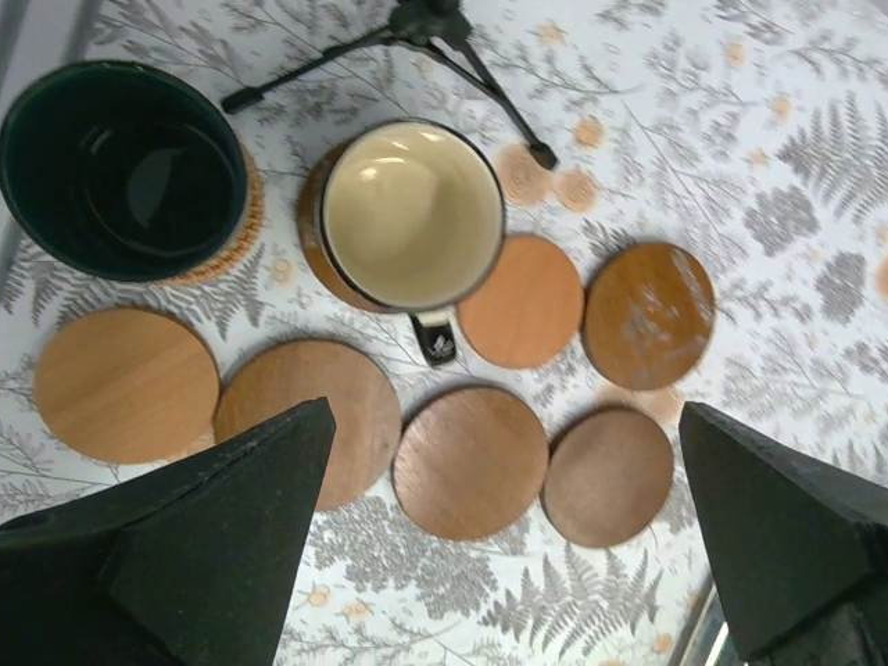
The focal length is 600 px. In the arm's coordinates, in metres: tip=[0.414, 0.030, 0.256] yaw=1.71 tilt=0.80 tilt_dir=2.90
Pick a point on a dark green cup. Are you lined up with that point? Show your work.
Dark green cup: pixel (114, 165)
Spot straight below the gripper: (372, 317)
Offset right in the image ≈ -0.130 m
Offset up in the image ≈ 0.085 m
Image right, in the arm's axes = (cos(yaw), sin(yaw)) = (cos(1.71), sin(1.71)) = (-0.139, 0.990)
Image up, in the arm's axes = (-sin(yaw), cos(yaw)) = (-0.990, -0.139)
Move = offset right × image right + offset up × image up = -0.130 × (-0.139, 0.990) + 0.085 × (-0.990, -0.139) = (-0.066, -0.141) m
Goal = tip + move = (0.414, 0.030) + (-0.066, -0.141) = (0.348, -0.111) m
Distance to move = √((-0.066)² + (-0.141)²) = 0.156 m
Lined up (within 0.02 m)? 0.156 ≥ 0.02, so no
